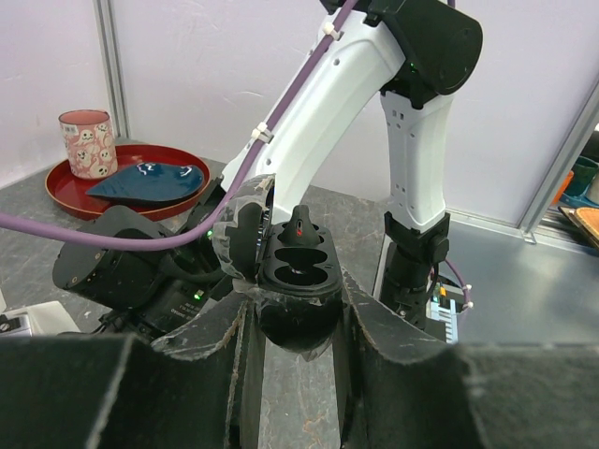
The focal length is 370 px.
Looking at the point at <230, 325> and the point at <565, 238>, the camera sits closer to the point at <230, 325>.
In this image, the depth of the point at <501, 286> is roughly 0.63 metres.
In this image, the depth of the point at <557, 89> is roughly 0.66 metres.
From the point at <274, 296> to the point at <565, 238> it is 0.90 metres.
From the lens, the point at <348, 319> is about 0.10 metres away.
As the crow flies, the point at <348, 319> to the point at <501, 286> is 0.63 metres.
